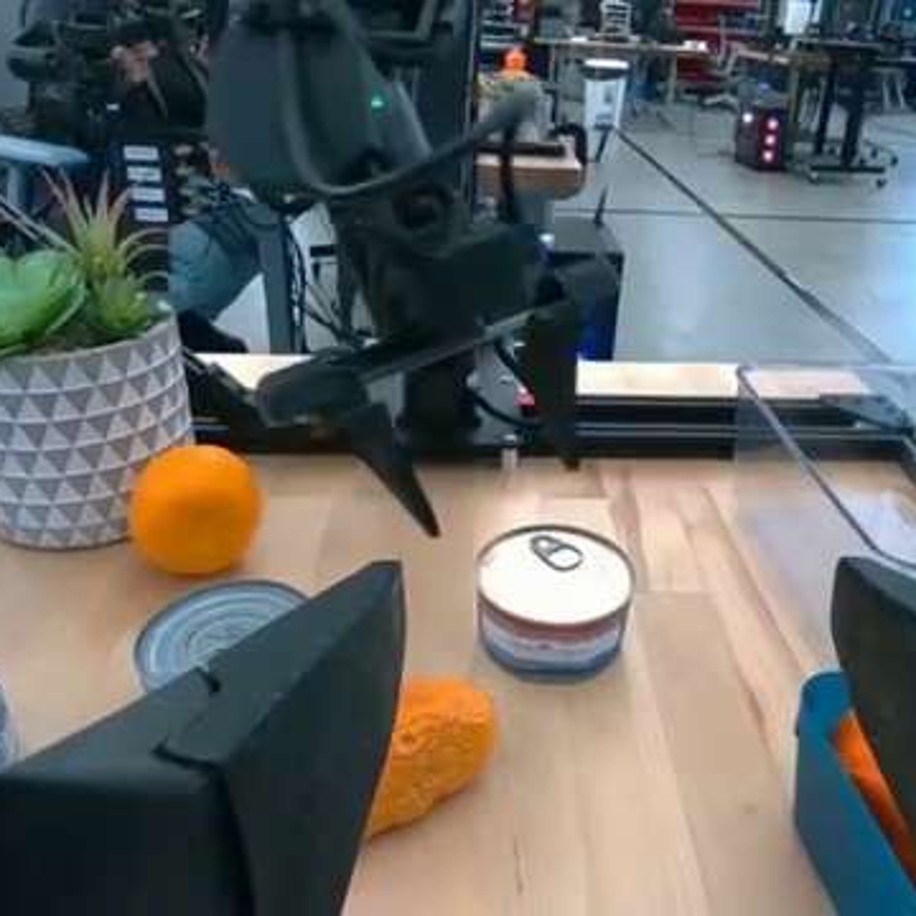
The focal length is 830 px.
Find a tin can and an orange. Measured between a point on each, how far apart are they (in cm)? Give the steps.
Tin can: pixel (230, 609), depth ≈ 41.9 cm
Orange: pixel (194, 499), depth ≈ 46.1 cm
Offset in the image plane ≈ 6.4 cm
Depth offset = 46.1 − 41.9 = 4.2 cm
Total distance = √(offset in the image plane² + depth offset²) = √(6.4² + 4.2²) = 7.7 cm
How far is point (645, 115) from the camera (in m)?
6.728
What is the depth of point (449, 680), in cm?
37.1
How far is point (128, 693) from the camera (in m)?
0.409
